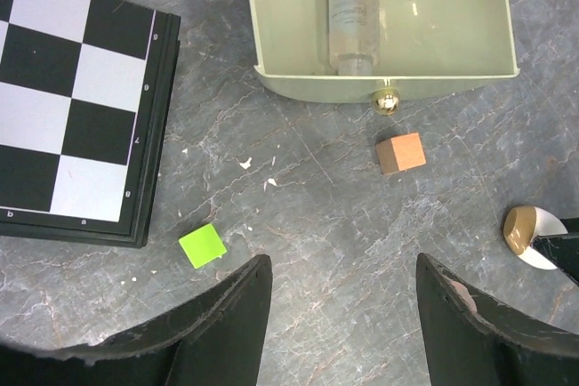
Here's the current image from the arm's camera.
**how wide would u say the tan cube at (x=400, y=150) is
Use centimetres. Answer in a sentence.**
The span of the tan cube at (x=400, y=150) from edge to edge is 3.9 cm.

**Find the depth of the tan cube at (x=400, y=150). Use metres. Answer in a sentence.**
The tan cube at (x=400, y=150) appears at a camera distance of 0.334 m.

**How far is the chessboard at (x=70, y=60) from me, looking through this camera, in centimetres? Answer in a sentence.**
The distance between the lens and the chessboard at (x=70, y=60) is 23.1 cm.

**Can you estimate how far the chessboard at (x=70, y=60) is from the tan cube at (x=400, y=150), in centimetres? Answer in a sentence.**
The vector from the tan cube at (x=400, y=150) to the chessboard at (x=70, y=60) has a length of 24.1 cm.

